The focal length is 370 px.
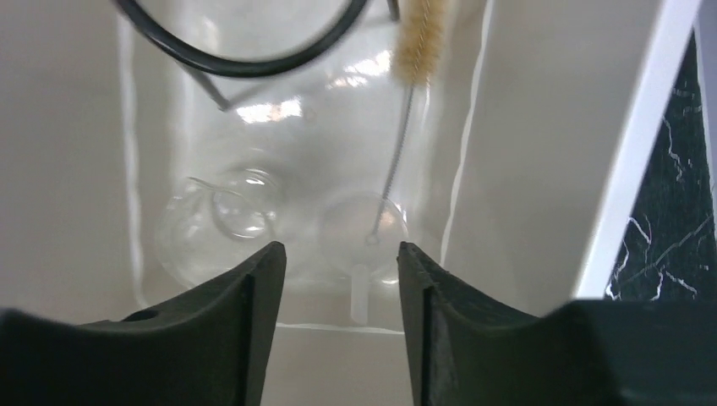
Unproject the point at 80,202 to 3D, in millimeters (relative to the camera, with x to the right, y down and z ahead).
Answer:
(-122, -2, 159)

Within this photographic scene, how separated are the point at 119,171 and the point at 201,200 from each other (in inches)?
2.48

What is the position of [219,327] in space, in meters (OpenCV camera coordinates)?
(-0.030, 0.026, 0.079)

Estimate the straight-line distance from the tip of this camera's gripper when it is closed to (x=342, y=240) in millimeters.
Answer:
110

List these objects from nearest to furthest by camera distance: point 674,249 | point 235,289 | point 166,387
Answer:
point 166,387
point 235,289
point 674,249

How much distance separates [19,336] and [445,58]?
0.229 m

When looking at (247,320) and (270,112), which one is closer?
(247,320)

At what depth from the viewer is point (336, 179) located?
247 millimetres

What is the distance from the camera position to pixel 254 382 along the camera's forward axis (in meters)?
0.106

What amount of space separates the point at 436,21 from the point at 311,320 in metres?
0.197

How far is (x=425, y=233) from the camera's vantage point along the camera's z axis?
25.0cm

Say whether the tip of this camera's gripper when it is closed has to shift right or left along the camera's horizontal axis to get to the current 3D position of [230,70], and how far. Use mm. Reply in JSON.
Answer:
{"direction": "left", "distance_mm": 30}

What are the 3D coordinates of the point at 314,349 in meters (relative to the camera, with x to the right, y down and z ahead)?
(-0.026, 0.082, 0.210)

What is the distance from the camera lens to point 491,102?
185 millimetres

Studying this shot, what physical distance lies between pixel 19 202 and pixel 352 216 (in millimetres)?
171

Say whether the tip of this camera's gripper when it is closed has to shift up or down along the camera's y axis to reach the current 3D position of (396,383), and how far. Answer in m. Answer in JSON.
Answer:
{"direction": "down", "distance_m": 0.075}

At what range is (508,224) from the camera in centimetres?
16.1

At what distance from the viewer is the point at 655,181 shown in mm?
267

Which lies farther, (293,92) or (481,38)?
(293,92)

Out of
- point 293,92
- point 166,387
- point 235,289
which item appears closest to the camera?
point 166,387

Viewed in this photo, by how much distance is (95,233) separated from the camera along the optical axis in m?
0.171

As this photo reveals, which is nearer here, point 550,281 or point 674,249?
point 550,281

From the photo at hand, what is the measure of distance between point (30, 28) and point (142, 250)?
124 mm

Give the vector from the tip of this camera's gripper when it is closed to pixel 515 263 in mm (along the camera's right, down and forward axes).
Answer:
(73, 6, 2)

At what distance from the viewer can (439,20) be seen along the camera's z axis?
21.5 centimetres

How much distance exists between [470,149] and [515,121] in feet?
0.134

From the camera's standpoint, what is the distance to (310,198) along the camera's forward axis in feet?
0.818
